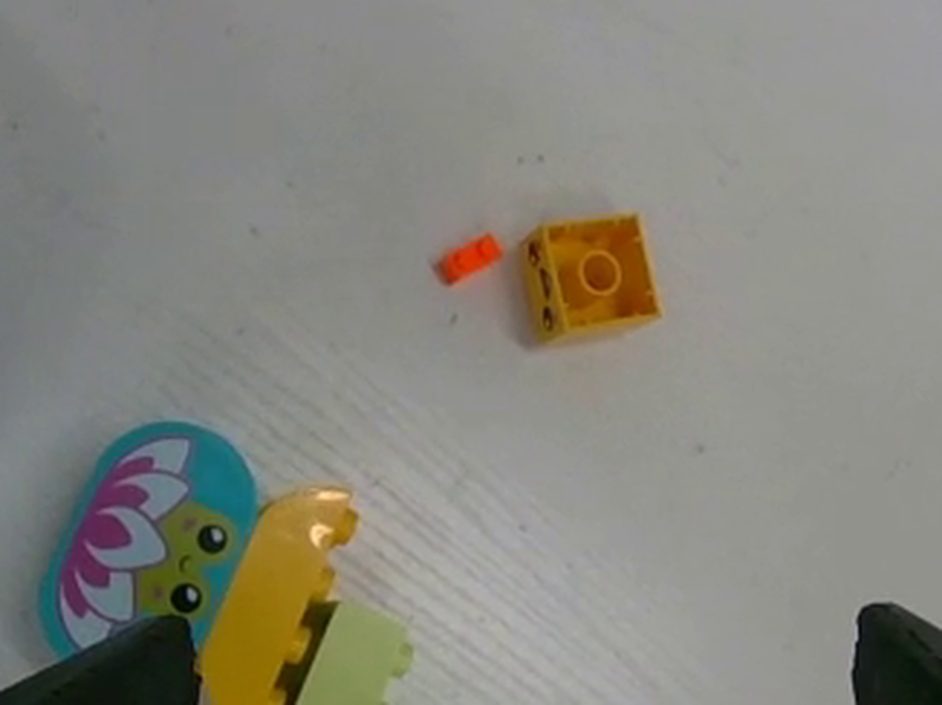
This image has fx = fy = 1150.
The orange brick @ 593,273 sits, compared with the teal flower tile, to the right in the photo.
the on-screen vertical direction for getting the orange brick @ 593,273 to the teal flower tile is down
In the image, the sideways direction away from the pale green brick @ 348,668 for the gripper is right.
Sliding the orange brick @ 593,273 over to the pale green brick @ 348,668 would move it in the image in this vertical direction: down.
